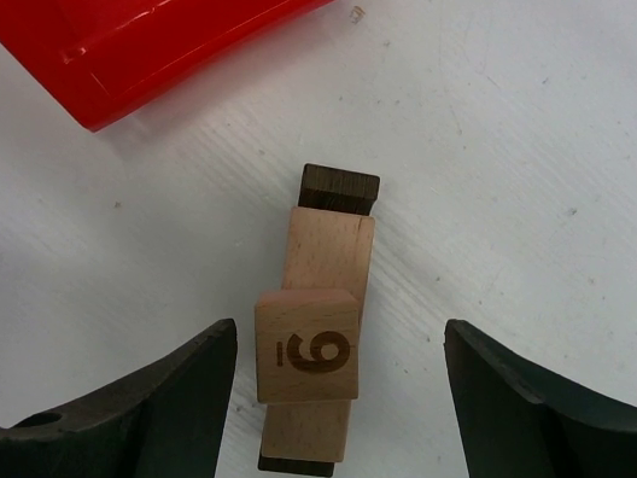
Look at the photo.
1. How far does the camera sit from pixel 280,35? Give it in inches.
Roughly 8 inches.
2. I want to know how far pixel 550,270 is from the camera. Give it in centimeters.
Roughly 22 centimeters.
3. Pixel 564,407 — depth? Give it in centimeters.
Roughly 7 centimeters.
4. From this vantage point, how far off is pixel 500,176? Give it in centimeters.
Roughly 22 centimeters.
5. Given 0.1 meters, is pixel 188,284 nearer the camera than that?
No.
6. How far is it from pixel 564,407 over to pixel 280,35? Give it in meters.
Roughly 0.19 meters.
